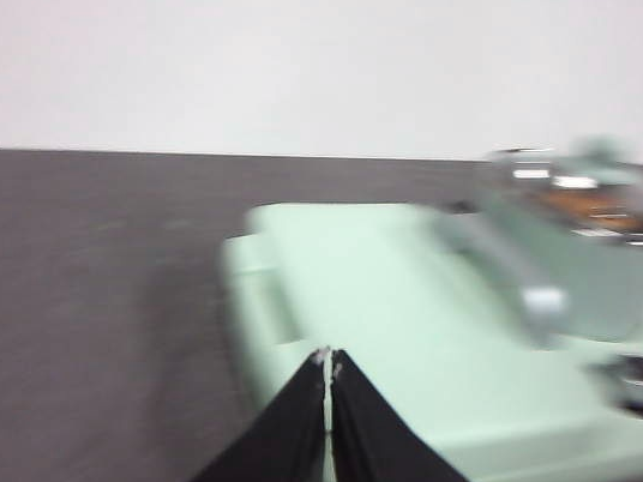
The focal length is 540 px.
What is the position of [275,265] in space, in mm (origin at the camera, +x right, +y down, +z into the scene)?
(-32, 17, 382)

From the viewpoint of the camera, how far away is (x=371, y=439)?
83 millimetres

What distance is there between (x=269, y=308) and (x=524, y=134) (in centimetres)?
68.7

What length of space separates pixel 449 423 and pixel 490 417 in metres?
0.02

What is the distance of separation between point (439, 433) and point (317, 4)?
586 millimetres

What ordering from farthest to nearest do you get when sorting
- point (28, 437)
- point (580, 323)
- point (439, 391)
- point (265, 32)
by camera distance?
point (265, 32)
point (580, 323)
point (28, 437)
point (439, 391)

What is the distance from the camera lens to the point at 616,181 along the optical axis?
1.316 feet

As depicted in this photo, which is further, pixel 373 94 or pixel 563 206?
pixel 373 94

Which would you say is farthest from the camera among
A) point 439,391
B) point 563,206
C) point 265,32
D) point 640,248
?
point 265,32

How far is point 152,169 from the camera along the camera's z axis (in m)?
0.67

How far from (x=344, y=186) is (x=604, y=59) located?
0.49 m

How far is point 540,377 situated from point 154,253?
356mm

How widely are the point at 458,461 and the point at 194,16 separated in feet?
1.93

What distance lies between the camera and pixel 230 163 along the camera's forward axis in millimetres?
725

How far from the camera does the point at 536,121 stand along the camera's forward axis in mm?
883

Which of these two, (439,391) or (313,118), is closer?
(439,391)

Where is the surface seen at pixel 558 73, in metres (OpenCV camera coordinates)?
(0.370, -0.262, 0.850)

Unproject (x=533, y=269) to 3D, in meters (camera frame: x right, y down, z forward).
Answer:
(0.134, 0.018, 0.344)

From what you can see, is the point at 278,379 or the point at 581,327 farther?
the point at 581,327

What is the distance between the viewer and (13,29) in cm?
61.4

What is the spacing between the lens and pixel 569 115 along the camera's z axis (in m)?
0.90

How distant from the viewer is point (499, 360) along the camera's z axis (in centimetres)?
31.7

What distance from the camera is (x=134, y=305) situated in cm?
44.8
